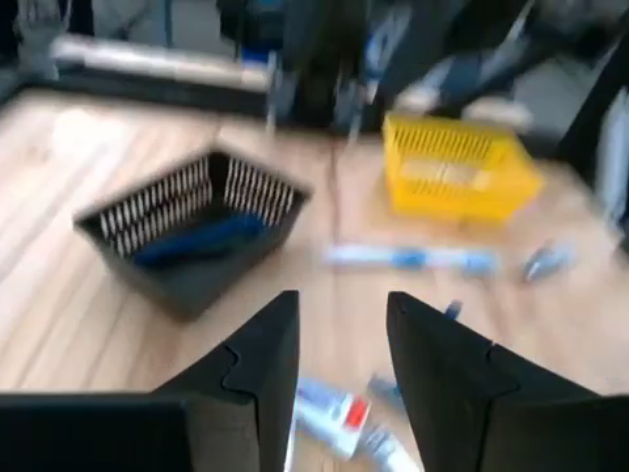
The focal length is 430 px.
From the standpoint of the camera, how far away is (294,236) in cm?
40.1

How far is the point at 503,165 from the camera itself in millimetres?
490

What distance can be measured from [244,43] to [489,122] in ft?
6.03

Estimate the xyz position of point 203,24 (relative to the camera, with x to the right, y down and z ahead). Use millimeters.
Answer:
(-851, -1626, 3242)

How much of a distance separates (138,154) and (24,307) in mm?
217

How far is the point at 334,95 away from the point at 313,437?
1.379ft

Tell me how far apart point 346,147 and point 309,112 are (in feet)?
0.22

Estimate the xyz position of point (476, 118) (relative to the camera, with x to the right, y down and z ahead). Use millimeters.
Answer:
(247, -179, 650)

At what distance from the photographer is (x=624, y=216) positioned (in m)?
0.63

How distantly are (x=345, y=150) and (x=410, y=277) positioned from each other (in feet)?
0.72

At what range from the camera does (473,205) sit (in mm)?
445

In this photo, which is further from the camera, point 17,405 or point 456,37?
point 456,37

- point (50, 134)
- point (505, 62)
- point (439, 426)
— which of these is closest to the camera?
point (439, 426)

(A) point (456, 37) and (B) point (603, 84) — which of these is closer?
(A) point (456, 37)

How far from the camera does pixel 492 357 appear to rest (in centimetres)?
6.9

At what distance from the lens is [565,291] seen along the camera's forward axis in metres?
0.40

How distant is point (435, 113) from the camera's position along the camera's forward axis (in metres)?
0.55

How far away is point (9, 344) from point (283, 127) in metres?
0.39

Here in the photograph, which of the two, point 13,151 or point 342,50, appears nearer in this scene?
point 13,151

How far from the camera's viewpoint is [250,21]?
2.20 meters

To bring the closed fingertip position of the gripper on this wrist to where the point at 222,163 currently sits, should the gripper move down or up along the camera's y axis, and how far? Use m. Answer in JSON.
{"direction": "up", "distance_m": 0.089}

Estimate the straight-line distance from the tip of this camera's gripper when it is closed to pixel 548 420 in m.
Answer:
0.07

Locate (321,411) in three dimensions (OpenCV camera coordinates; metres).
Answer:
(0.005, 0.111, 0.267)

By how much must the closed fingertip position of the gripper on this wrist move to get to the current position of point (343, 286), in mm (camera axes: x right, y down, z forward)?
(17, 23, 252)

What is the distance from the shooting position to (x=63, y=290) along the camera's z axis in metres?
0.32

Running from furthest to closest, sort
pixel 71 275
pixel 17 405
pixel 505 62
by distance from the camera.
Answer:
pixel 505 62, pixel 71 275, pixel 17 405

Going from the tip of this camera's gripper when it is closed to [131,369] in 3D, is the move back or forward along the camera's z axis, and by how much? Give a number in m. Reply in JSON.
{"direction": "forward", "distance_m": 0.168}
